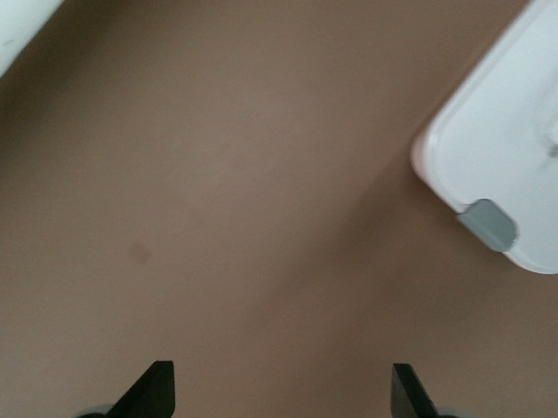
Which way, and how far, should the hand shift sideways to be centered on the box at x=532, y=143, in millimeters? Return JSON. Count right as positive.

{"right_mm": 239}

As the gripper's camera sees it, which way, up or down, to aim at the box? Return JSON.

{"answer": "up"}

How far ahead along the tool axis is the box from the TCP, in millimeters? Return JSON.

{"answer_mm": 221}

